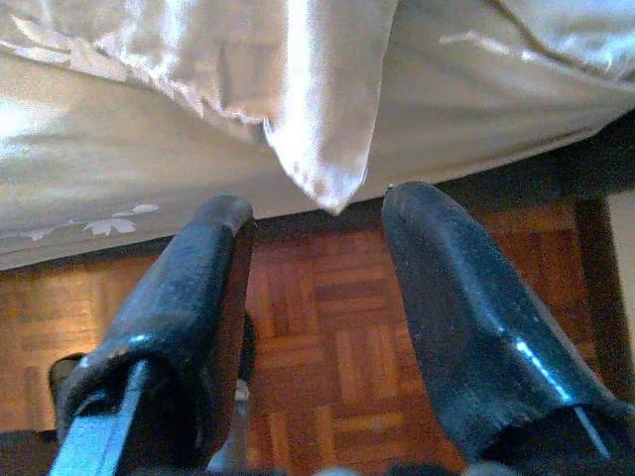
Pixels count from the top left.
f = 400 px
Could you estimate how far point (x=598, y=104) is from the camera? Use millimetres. That's 277 millimetres.
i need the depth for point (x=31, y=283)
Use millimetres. 670 millimetres or so.
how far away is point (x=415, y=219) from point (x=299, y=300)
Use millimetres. Roughly 631 millimetres.
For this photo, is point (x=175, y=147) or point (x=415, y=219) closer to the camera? Going with point (x=415, y=219).
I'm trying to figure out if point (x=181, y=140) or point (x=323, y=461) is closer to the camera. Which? I'd say point (x=181, y=140).
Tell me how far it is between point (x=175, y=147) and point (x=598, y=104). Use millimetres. That's roughly 290 millimetres.
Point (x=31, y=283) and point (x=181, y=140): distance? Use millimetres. Around 602 millimetres.
